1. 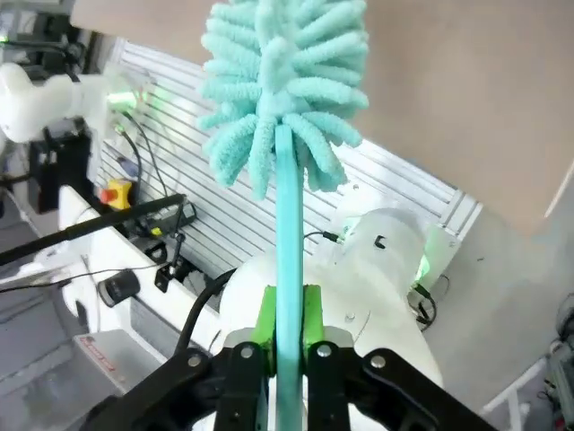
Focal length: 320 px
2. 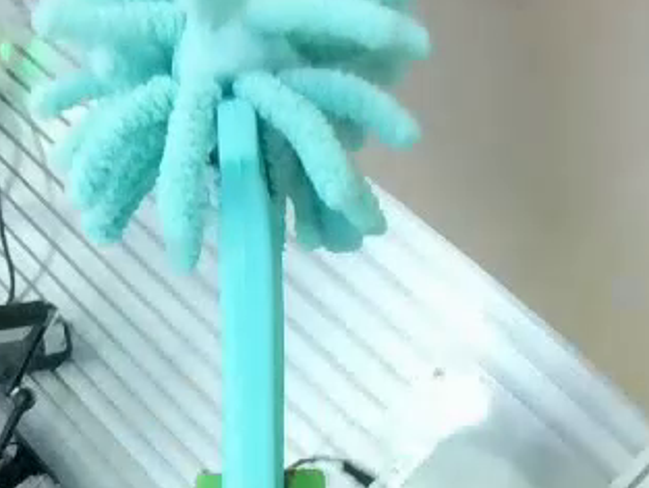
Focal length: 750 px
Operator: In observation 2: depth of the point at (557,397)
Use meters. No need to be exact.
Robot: 0.57
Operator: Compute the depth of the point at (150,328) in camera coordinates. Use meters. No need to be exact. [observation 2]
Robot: 0.74
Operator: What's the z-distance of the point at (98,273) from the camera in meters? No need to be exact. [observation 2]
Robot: 0.76
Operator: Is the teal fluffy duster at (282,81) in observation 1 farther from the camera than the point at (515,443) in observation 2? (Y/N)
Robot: N
